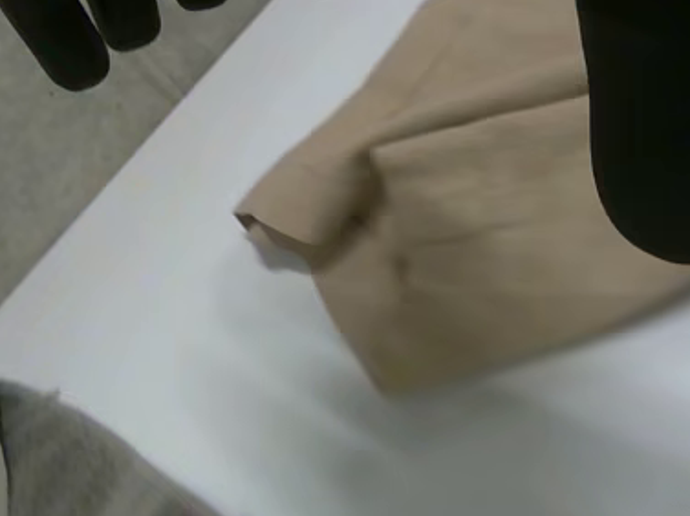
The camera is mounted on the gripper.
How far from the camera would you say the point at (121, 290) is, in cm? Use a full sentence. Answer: The distance from the camera to the point at (121, 290) is 46.0 centimetres.
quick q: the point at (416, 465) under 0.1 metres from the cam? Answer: no
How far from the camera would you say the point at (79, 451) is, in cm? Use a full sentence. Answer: Along the camera's viewing axis, the point at (79, 451) is 35.1 centimetres out.
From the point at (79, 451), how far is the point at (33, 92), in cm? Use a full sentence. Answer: distance from the point at (79, 451) to the point at (33, 92) is roughly 35.1 centimetres
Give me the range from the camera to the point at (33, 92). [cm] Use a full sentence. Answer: Looking through the camera, the point at (33, 92) is about 58.0 centimetres away.
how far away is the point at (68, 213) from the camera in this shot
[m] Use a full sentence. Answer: The point at (68, 213) appears at a camera distance of 0.617 metres.
